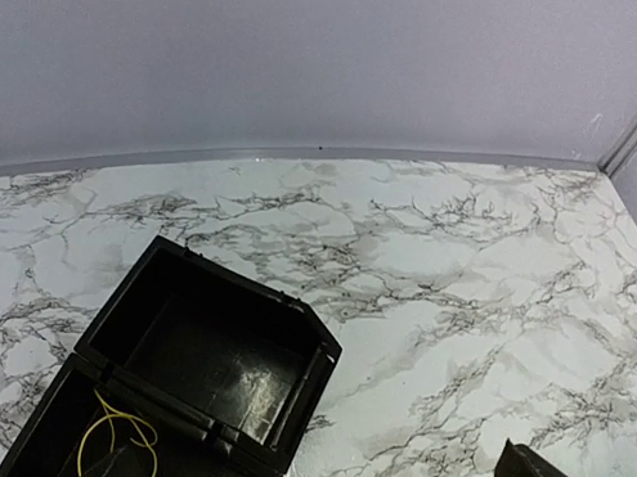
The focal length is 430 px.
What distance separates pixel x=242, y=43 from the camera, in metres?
Pixel x=242, y=43 sits about 0.429 metres away.
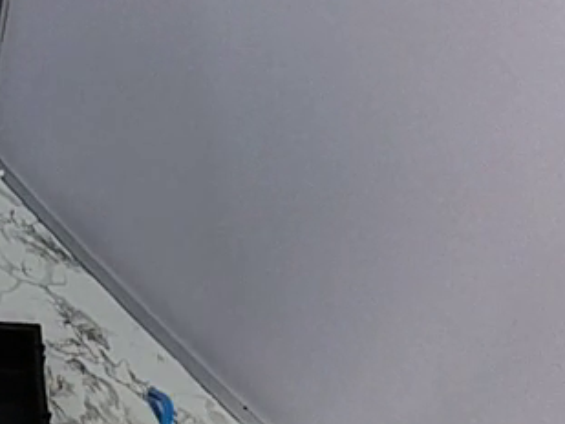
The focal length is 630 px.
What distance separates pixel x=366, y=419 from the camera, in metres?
Pixel x=366, y=419 sits about 0.684 metres away.
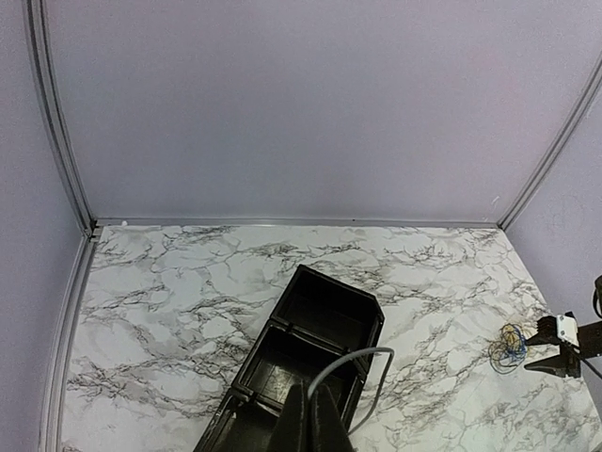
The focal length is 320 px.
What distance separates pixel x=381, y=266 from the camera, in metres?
Pixel x=381, y=266 sits about 0.681 metres away.
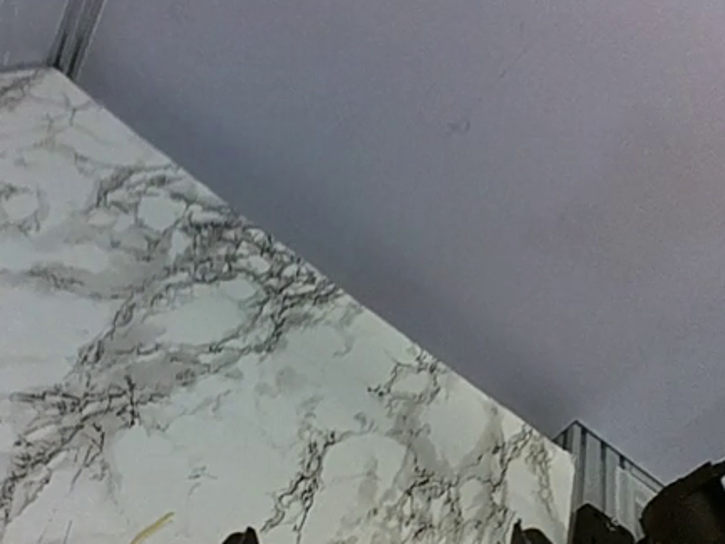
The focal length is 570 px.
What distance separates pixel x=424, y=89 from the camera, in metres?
Pixel x=424, y=89 sits about 0.486 metres away.
